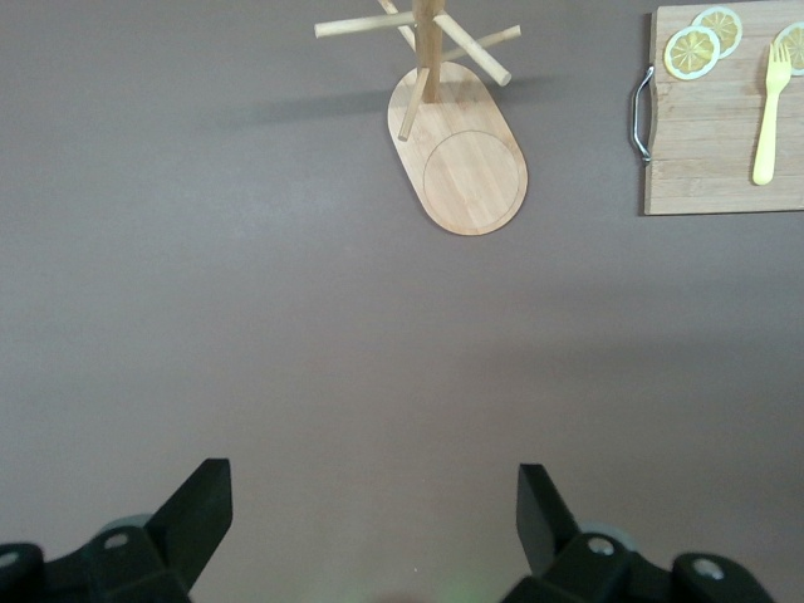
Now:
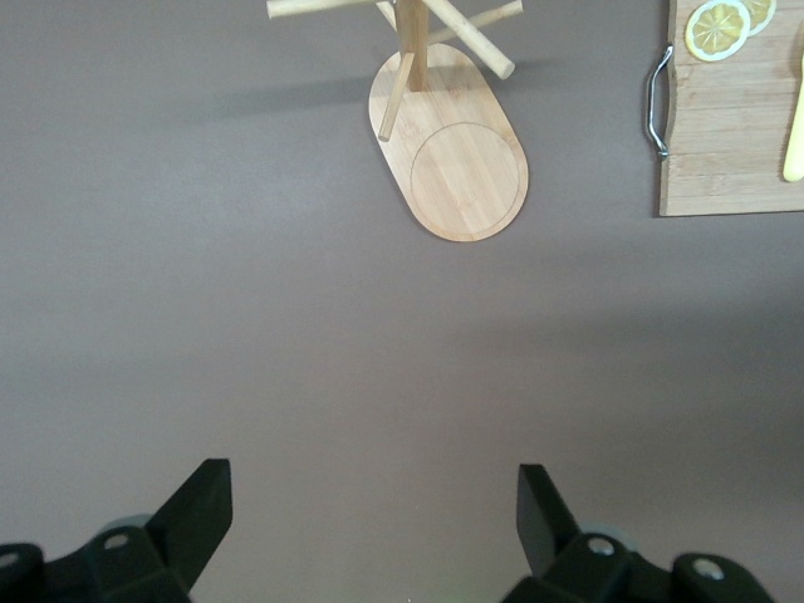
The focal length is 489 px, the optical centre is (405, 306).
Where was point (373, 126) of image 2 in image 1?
[392, 132]
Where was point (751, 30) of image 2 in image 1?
[721, 54]
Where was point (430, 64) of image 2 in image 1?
[442, 80]
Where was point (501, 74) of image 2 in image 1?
[501, 82]
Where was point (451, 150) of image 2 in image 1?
[459, 154]
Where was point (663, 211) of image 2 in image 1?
[648, 210]
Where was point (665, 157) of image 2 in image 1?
[648, 162]
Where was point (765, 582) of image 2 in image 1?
[746, 555]
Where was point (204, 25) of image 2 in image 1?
[246, 45]
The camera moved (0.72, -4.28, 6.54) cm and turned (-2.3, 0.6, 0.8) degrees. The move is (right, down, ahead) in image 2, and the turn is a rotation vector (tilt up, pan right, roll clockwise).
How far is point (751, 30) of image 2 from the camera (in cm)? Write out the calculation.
Same point in image 1: (721, 54)
Lens distortion: small
With the camera's turn undone = (721, 54) rotated by (2.3, -0.6, -0.8) degrees = (717, 26)
Parallax in x = 717 - 751 = -34 px
Pixels from centre = 717 - 405 = 312 px
Depth = (focal length * move right - pixels from centre * move ahead) / parallax = (489 * 0.72 - 312 * 6.54) / (-34) = (352.08 - 2040.48) / (-34) = -1688.4 / (-34) = 49.7 cm
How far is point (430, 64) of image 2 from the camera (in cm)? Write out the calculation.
Same point in image 1: (442, 80)
Lens distortion: small
With the camera's turn undone = (442, 80) rotated by (2.3, -0.6, -0.8) degrees = (434, 55)
Parallax in y = 55 - 64 = -9 px, too small to triangulate
Depth ≈ 51.4 cm
